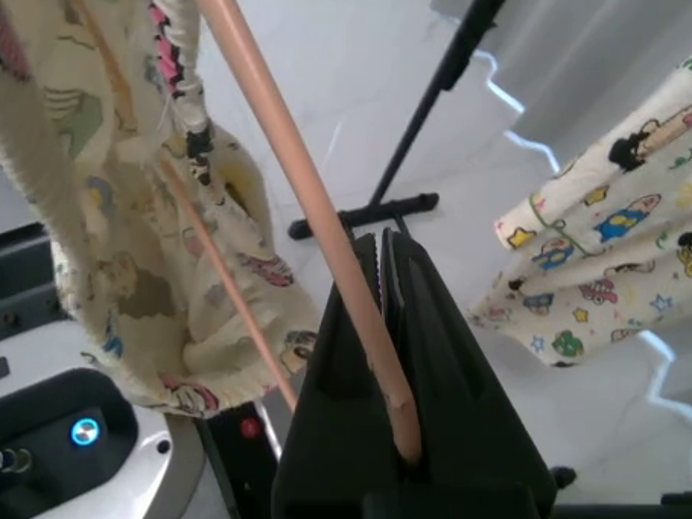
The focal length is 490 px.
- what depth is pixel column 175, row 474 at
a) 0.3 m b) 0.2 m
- a
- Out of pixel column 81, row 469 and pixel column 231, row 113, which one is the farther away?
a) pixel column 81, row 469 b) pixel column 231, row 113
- b
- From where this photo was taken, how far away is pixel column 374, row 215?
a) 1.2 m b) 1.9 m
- a
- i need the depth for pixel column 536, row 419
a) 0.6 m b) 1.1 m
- b
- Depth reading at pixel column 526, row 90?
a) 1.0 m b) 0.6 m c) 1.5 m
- c
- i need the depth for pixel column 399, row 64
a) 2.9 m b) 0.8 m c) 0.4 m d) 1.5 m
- d
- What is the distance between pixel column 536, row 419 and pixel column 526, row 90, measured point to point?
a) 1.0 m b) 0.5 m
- a
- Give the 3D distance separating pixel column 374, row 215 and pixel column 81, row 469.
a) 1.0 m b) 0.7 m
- a
